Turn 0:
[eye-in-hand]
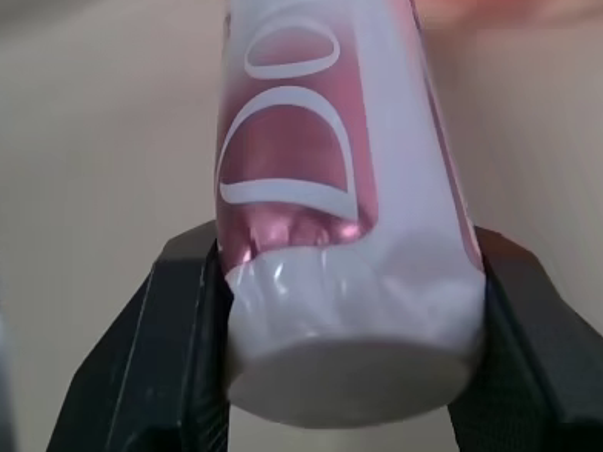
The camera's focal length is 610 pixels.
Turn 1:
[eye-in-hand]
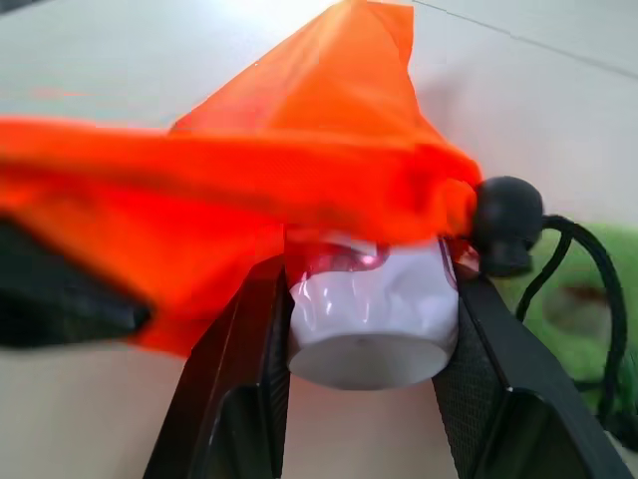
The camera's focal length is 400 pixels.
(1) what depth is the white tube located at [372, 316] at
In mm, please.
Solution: 63 millimeters.
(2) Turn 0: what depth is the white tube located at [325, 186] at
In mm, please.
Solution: 72 millimeters.
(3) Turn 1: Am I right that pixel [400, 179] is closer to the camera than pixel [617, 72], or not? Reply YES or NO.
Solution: YES.
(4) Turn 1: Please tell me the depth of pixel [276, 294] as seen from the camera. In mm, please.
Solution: 71 millimeters.
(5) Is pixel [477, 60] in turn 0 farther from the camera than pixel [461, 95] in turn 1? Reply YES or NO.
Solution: NO.
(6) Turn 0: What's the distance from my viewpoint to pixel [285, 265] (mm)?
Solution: 68 millimeters.
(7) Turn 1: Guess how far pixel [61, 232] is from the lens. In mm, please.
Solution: 75 millimeters.
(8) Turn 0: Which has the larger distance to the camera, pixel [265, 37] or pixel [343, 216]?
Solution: Pixel [265, 37].
